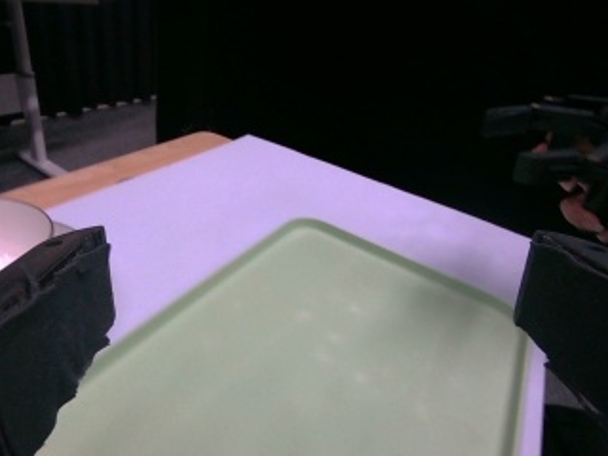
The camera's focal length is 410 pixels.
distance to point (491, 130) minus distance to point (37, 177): -125.6 cm
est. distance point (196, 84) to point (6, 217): 134.4 cm
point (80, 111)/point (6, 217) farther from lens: point (80, 111)
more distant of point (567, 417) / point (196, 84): point (196, 84)
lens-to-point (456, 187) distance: 107.4 cm
